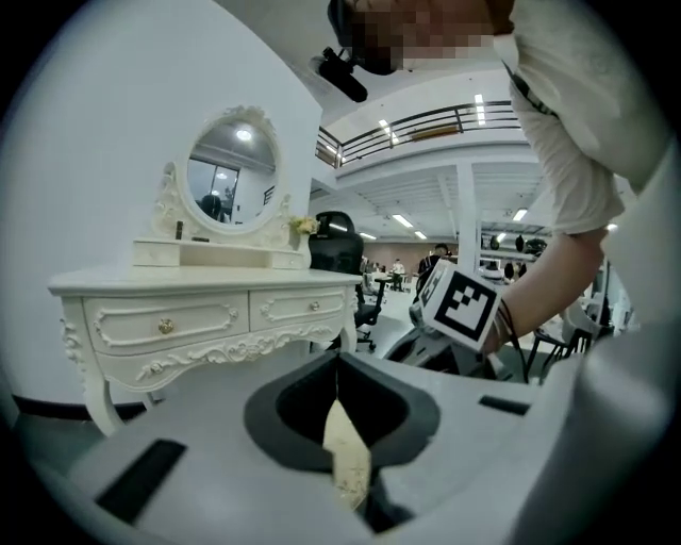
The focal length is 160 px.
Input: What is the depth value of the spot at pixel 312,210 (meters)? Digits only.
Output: 4.342
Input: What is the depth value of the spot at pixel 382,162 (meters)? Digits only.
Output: 2.555
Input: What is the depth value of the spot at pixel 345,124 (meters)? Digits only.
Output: 3.229
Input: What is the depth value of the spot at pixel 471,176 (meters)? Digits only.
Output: 1.657
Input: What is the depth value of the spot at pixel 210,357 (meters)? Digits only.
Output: 0.302
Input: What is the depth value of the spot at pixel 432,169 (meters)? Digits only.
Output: 2.085
